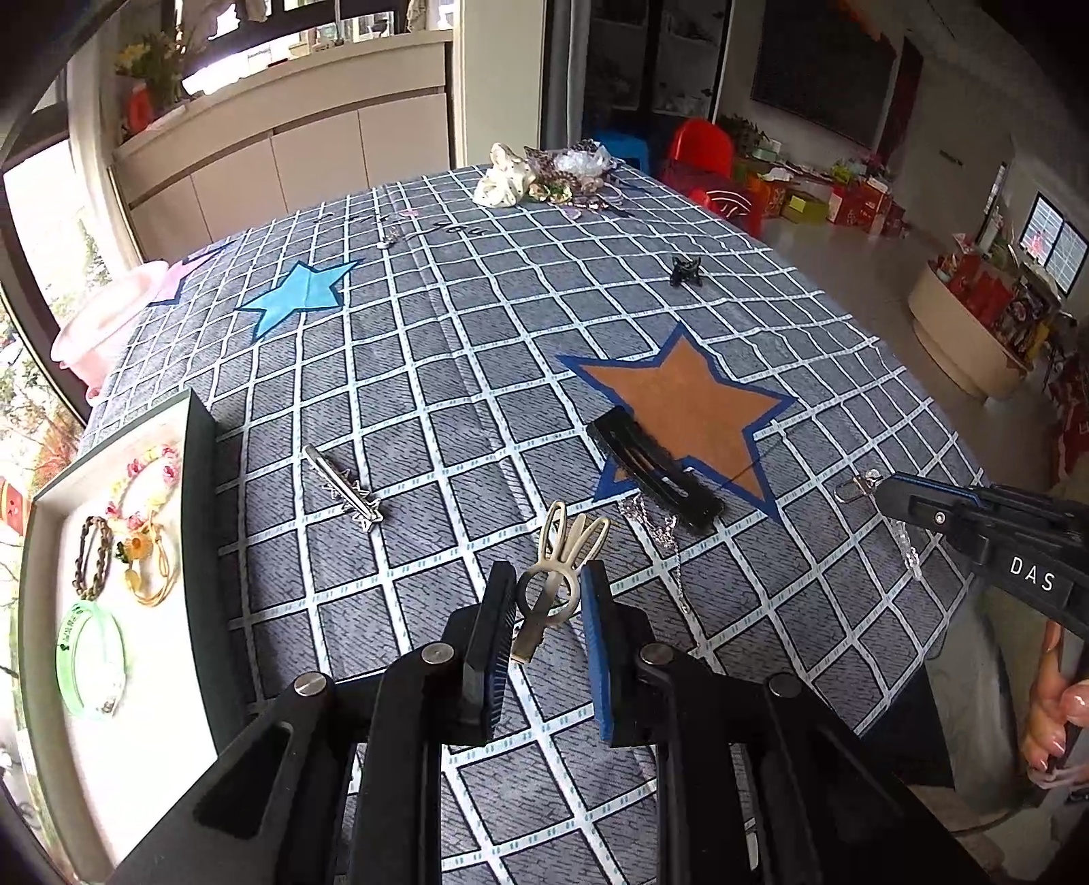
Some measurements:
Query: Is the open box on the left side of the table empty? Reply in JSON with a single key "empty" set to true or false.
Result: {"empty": false}
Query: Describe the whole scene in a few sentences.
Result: A black gripper reaches over a table covered with a dark grey cloth with a white grid and coloured patches. Hair clips and small accessories are scattered on it, and an open box on the left holds a few bands and bracelets. Behind the table is a room with cabinets, a red chair and a big dark screen on the wall.
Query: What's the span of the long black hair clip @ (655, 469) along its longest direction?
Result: 0.080 m
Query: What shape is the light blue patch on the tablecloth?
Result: It is a five-pointed star.
